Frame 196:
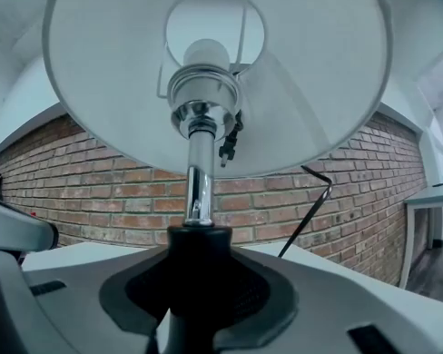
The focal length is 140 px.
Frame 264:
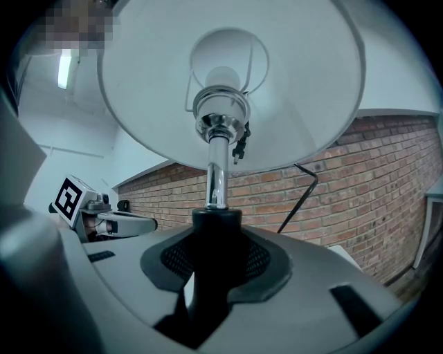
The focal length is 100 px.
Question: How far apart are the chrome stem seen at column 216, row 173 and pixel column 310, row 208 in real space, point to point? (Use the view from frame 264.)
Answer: 60.9 centimetres.

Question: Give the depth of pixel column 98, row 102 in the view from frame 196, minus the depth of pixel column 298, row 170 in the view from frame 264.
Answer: -38.5 centimetres.

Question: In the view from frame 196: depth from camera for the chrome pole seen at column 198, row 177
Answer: 8.5 centimetres.

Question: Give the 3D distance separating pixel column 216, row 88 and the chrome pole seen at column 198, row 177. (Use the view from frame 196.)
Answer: 6.4 centimetres.

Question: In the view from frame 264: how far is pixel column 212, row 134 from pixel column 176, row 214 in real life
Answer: 90.6 centimetres.

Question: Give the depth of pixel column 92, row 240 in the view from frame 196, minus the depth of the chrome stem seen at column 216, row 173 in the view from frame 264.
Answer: 30.9 centimetres.

